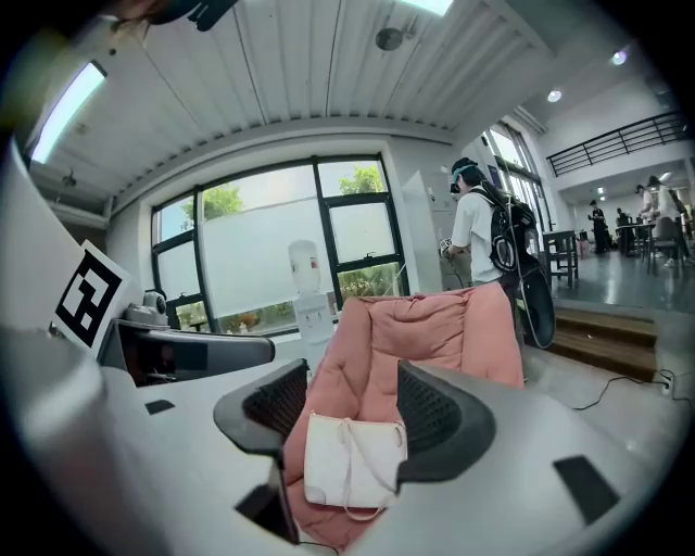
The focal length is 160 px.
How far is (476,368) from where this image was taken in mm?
363

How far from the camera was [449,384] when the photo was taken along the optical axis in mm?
65

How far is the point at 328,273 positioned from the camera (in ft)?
6.758

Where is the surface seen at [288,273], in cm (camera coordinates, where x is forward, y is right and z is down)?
(200.4, -80.5, -9.2)

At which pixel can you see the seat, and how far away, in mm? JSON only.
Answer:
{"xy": [424, 327], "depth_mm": 538}

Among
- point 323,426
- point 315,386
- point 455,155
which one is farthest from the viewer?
point 455,155

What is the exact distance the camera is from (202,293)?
1.737 meters

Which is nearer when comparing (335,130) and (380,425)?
(380,425)

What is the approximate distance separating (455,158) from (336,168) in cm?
192.7

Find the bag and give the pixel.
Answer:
(348, 462)

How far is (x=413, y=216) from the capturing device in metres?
1.749

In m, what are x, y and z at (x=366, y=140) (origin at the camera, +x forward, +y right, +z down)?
(1.782, 0.187, -1.833)

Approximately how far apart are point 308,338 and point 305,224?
1.392 metres

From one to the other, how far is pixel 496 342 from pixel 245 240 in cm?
244.6

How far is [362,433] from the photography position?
0.361m

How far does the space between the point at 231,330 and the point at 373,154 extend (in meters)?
3.224

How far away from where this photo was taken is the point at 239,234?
6.165 ft

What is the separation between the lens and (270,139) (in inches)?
60.37

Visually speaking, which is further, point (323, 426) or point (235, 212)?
point (235, 212)
